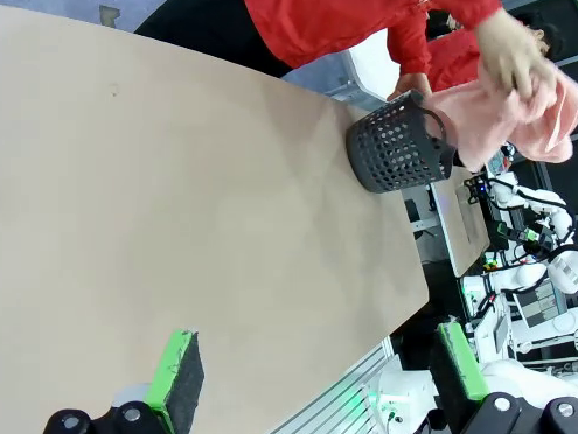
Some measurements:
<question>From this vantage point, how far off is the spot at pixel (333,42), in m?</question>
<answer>0.797</answer>
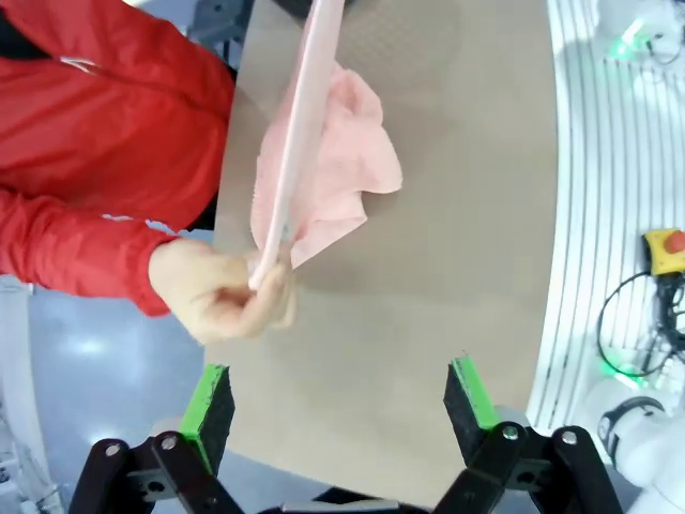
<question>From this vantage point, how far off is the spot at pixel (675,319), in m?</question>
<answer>0.538</answer>
